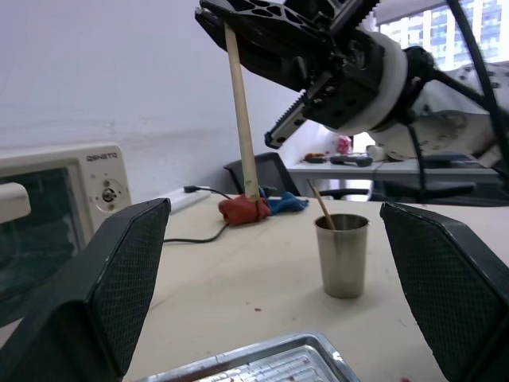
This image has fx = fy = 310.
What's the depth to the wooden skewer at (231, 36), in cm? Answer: 15.8 cm
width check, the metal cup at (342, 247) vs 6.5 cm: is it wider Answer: nope
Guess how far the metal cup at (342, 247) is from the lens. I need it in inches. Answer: 13.8 in
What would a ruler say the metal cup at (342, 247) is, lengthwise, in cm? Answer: 9.9 cm
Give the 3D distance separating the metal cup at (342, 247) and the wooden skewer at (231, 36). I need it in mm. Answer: 263 mm
